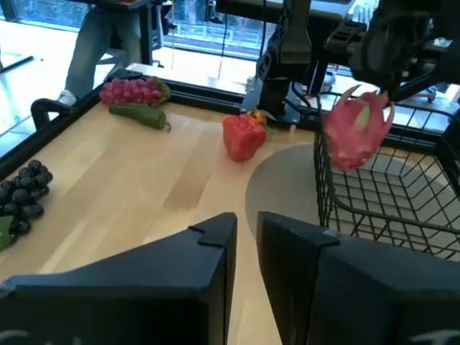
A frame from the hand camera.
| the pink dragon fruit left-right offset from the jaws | 18.6 cm to the right |
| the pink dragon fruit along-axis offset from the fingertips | 34.2 cm |
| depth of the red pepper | 51.3 cm |
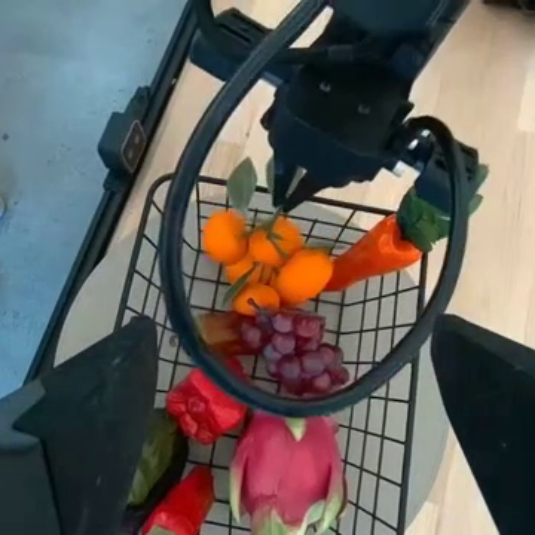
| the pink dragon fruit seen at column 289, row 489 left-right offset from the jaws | 2.7 cm to the right |
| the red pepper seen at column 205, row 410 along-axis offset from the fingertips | 22.6 cm |
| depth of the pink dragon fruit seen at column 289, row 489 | 34.3 cm |
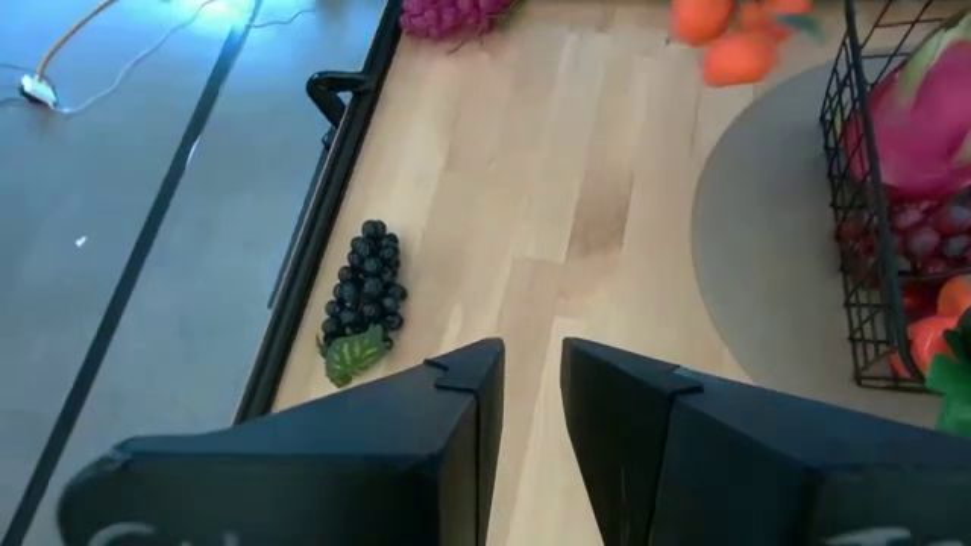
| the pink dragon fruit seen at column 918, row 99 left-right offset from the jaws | 28.7 cm to the right |
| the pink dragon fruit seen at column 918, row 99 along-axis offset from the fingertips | 26.4 cm |
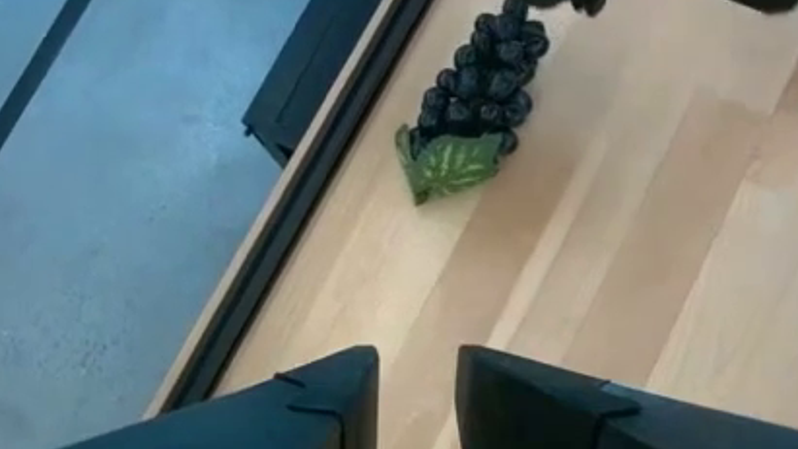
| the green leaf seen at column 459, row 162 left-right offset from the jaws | 4.9 cm to the right |
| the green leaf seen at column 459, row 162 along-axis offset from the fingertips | 29.5 cm |
